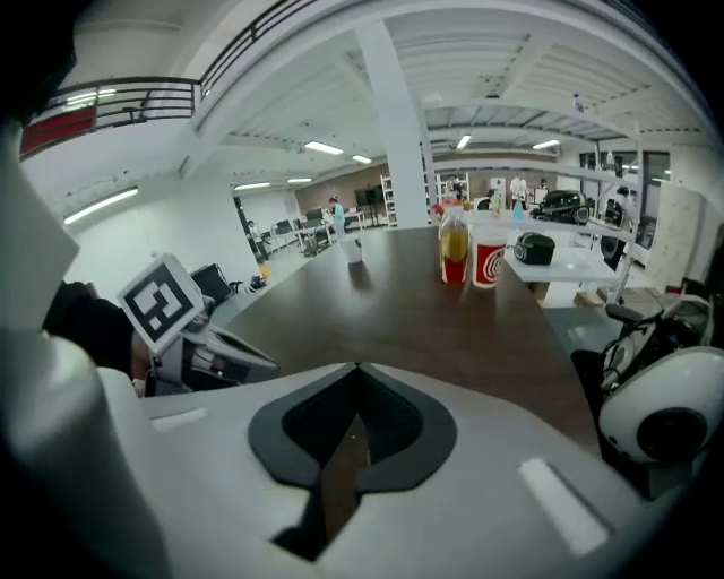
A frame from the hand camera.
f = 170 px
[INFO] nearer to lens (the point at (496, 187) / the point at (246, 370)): the point at (246, 370)
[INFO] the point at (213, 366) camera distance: 13.0 centimetres
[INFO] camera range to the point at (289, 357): 29.7 centimetres
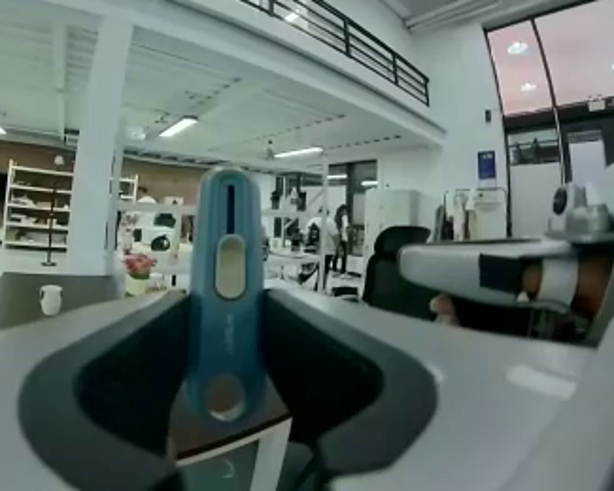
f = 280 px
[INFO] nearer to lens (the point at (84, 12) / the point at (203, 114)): the point at (84, 12)
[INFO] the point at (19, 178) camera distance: 370.7 centimetres
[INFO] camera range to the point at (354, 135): 517.0 centimetres
